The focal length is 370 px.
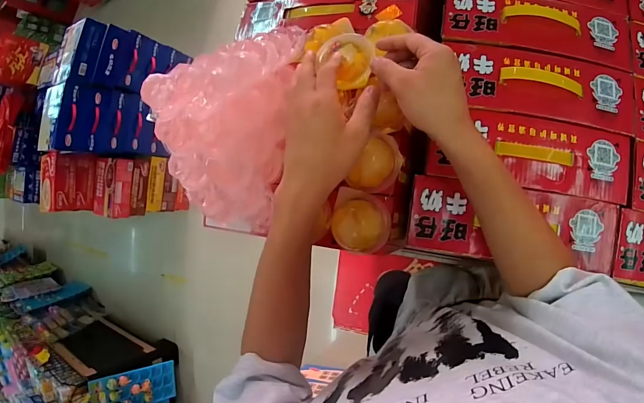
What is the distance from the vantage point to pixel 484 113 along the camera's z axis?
0.41 meters

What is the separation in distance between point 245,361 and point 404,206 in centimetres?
26.7

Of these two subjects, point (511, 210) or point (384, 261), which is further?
point (384, 261)

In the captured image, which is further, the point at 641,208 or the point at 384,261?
the point at 384,261

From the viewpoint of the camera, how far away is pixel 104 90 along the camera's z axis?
52.93 inches

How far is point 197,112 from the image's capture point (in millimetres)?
343

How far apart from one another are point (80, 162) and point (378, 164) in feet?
5.57

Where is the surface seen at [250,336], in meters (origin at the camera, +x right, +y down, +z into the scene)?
(-0.083, 0.147, 0.380)

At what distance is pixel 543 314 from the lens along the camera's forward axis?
11.22 inches

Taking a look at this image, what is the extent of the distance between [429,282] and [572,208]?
11.03 inches

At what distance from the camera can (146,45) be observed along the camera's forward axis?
148.7 cm

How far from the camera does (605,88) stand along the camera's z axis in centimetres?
34.9

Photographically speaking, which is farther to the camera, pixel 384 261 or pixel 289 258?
pixel 384 261

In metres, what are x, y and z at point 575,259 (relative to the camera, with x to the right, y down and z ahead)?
(0.304, 0.066, 0.359)

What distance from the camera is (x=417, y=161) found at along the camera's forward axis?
0.46m

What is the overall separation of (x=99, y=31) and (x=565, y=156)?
168.8 cm

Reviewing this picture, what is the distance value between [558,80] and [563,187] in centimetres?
14.1

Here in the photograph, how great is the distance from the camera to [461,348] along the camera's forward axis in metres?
0.31

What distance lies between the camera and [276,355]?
37.1 centimetres

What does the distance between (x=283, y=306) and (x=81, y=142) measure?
1.38 metres

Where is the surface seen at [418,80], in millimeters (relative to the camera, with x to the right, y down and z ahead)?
(85, -112, 312)
